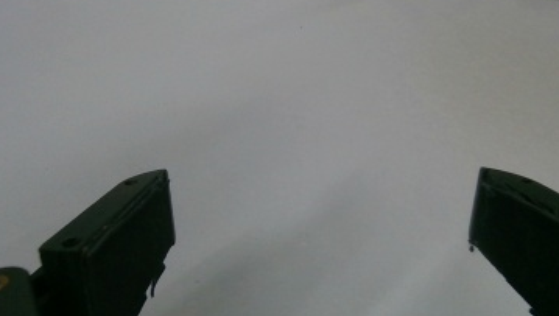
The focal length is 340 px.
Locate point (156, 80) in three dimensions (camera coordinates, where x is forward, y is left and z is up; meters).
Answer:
(0.190, 0.068, 0.043)

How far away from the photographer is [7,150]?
5.99 inches

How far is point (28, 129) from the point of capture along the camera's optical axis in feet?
0.525

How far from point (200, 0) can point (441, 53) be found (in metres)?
0.178

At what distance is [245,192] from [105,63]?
0.116m

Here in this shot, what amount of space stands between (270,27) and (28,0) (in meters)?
0.156

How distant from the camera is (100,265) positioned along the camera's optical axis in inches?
2.37

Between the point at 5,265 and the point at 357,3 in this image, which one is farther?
the point at 357,3

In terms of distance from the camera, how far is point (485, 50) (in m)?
0.250

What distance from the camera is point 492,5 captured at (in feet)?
0.972

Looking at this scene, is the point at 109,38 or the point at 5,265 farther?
the point at 109,38

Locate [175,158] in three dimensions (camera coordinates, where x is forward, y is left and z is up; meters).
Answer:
(0.160, 0.049, 0.000)

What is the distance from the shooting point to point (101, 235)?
62 millimetres

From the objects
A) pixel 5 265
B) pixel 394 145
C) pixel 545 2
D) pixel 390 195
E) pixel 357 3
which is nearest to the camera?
pixel 5 265

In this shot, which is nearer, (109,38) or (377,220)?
(377,220)

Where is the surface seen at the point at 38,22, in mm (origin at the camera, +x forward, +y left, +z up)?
(209, 147, 83)

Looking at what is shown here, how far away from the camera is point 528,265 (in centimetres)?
7.3

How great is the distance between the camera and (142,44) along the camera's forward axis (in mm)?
208

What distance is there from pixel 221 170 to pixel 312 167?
4.3cm

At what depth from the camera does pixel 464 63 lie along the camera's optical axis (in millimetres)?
236

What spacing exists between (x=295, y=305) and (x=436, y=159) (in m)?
0.108

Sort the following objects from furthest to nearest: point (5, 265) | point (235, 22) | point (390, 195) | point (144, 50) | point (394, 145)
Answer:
point (235, 22) → point (144, 50) → point (394, 145) → point (390, 195) → point (5, 265)
